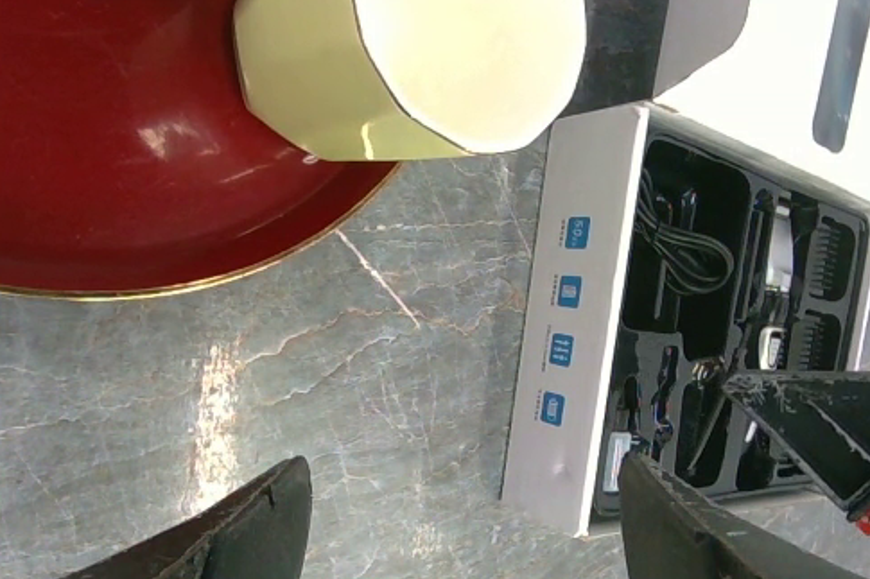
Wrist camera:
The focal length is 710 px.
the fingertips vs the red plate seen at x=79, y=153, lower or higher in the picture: Lower
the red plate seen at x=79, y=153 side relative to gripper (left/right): Left
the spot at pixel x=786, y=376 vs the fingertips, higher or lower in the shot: Higher
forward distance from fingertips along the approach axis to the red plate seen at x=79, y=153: 5.0 inches
